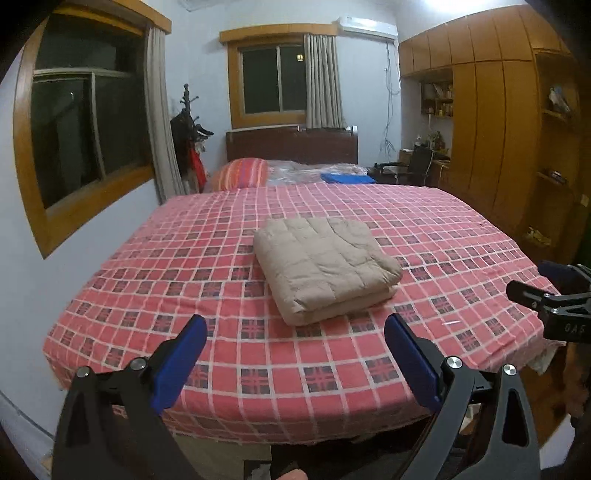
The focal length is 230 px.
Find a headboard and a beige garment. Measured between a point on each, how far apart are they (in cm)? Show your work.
Headboard: pixel (296, 144), depth ~ 298.5 cm
Beige garment: pixel (323, 267), depth ~ 37.9 cm
Difference in the image plane ~ 154.0 cm
Depth difference = 298.5 - 37.9 = 260.6 cm
Straight-line distance = sqrt(difference in the image plane**2 + depth difference**2) = sqrt(154.0**2 + 260.6**2) = 302.7 cm
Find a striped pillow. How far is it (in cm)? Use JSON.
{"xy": [243, 172], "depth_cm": 182.8}
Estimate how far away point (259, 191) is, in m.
1.05
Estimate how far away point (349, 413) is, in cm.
24.3
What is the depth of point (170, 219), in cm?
82.9
